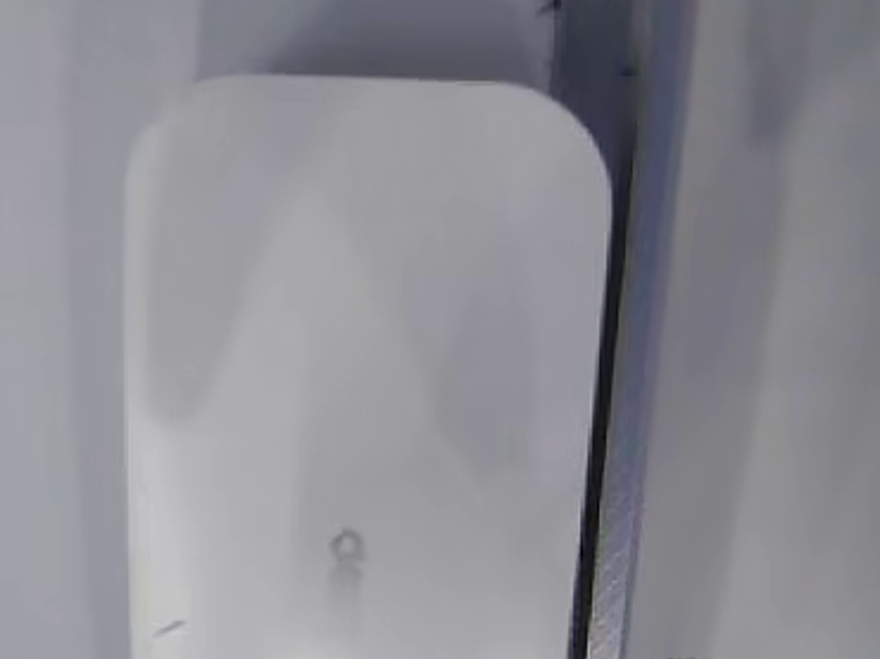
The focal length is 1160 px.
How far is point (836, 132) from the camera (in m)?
0.174
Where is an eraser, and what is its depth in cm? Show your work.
Position in the image: (357, 505)
Edge pixels: (129, 503), (578, 523)
Size in the image = √((578 − 129)² + (523 − 503)²) = 449 px
True size ≈ 6.4 cm
Distance = focal length × true size ÷ size in the image = 1160 × 6.4 ÷ 449 = 16.5 cm
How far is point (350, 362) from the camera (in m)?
0.156
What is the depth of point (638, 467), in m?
0.194
